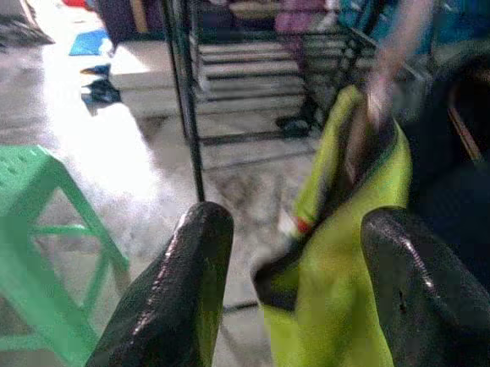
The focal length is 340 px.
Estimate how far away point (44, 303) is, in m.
0.635
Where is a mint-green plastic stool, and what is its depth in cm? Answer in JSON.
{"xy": [30, 173], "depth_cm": 63.2}
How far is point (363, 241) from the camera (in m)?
0.099
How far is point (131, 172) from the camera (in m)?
1.224
